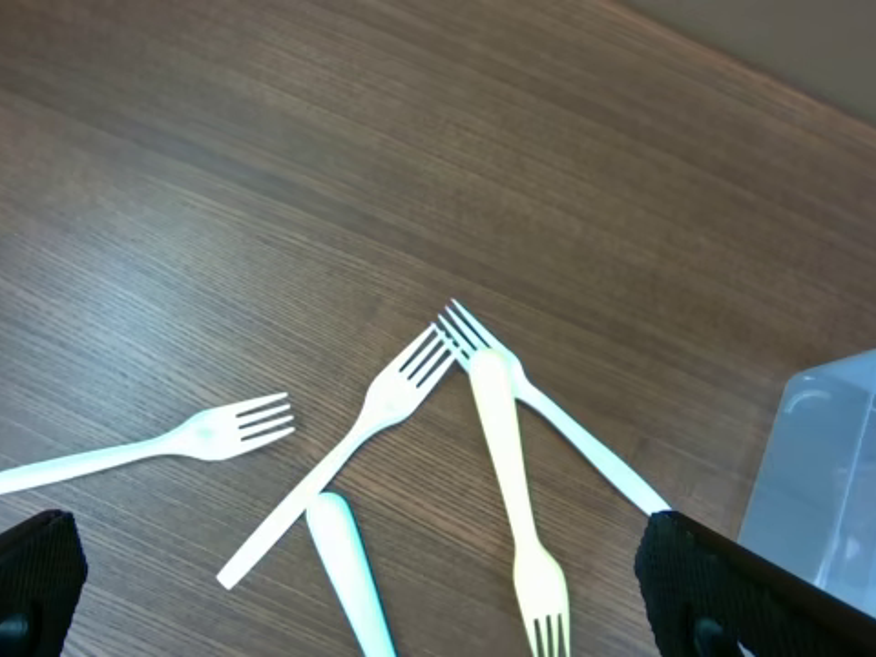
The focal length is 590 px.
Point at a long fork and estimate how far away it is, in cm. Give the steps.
Position in the image: (407, 380)
Opposite edges: (226, 562), (443, 345)
Size in pixels = sqrt((443 - 226)^2 + (562 - 345)^2) = 307 px
Real size: about 16.1 cm
Depth = focal length * real size / size in pixels = 590 * 16.1 / 307 = 30.9 cm
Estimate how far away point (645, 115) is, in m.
0.397
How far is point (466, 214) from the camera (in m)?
0.363
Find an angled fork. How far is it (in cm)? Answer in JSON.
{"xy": [221, 435], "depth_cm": 30.8}
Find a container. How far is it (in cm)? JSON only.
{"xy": [845, 521], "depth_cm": 26.2}
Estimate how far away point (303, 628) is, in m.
0.290
